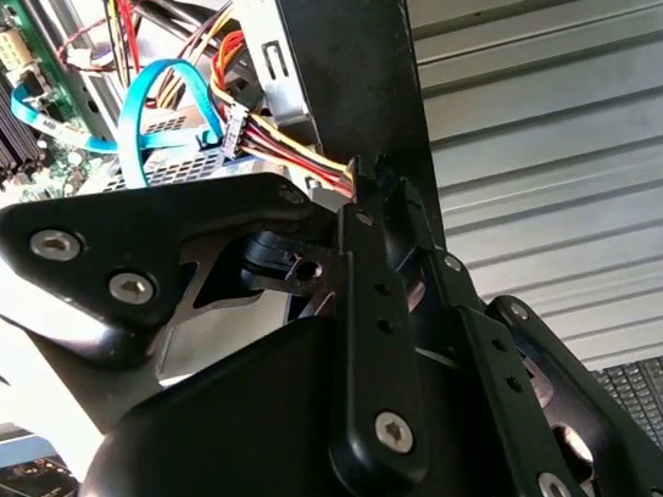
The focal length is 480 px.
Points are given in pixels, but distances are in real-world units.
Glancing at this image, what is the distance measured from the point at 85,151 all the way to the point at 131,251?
0.274 m

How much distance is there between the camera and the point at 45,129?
0.843ft

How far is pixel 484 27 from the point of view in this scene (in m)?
0.303

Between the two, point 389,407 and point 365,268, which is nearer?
point 389,407

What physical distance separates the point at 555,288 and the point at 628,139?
0.478ft

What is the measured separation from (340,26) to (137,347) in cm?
10.6

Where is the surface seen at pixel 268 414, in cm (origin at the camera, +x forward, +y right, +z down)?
(6.7, -0.9, 2.3)

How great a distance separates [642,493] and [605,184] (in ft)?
1.141

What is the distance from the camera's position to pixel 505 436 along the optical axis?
0.244ft

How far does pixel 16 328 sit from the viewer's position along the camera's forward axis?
0.071 metres

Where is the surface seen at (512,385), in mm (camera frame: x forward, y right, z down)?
(87, 33, 25)

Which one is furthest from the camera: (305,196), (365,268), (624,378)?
(624,378)

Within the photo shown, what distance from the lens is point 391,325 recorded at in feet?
0.284

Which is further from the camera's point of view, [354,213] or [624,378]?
[624,378]

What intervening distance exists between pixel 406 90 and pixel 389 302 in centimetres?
8.2

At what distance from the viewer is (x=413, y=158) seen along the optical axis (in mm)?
161

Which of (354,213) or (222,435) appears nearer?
(222,435)

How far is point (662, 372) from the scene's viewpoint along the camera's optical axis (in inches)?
25.59

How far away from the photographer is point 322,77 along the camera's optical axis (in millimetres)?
144

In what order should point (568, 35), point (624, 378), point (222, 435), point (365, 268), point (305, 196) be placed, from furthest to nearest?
point (624, 378), point (568, 35), point (305, 196), point (365, 268), point (222, 435)

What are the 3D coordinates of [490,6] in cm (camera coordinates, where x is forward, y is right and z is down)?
(29.6, 10.1, -15.3)

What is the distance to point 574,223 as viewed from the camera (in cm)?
39.4

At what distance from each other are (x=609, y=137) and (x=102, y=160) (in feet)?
1.187
